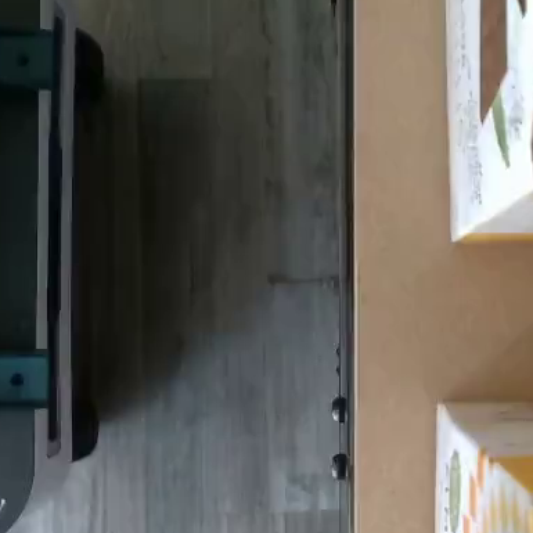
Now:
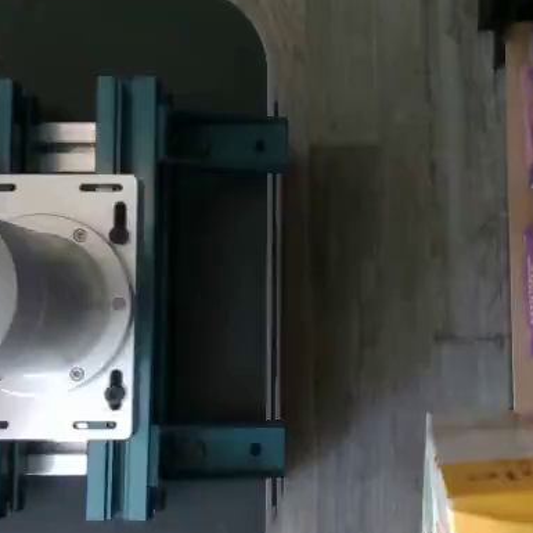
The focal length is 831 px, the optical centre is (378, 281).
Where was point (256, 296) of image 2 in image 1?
[27, 222]
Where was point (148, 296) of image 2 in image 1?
out of view
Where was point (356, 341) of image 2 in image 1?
[187, 283]
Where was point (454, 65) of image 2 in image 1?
out of view
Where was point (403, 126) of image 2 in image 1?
[237, 61]
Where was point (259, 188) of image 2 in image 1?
[31, 107]
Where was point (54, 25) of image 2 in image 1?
out of view
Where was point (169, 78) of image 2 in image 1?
out of view
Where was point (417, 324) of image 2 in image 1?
[250, 266]
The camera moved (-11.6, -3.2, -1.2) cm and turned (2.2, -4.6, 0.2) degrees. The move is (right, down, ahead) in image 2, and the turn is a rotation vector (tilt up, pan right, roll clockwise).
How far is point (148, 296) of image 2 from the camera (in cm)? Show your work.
In image 1: out of view, so can't triangulate
Depth by eye ≈ 59.8 cm
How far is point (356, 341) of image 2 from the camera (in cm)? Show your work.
In image 1: (187, 283)
Lens distortion: small
Corrected for the turn = (187, 283) rotated by (-2.2, 4.6, -0.2) degrees = (256, 315)
Parallax in x = 256 − 356 = -100 px
Pixels from centre = 256 − 378 = -122 px
Depth = (focal length × move right − pixels from centre × move ahead) / parallax = (831 × (-11.6) − (-122) × (-1.2)) / (-100) = (-9639.6 − 146.4) / (-100) = -9786 / (-100) = 97.9 cm
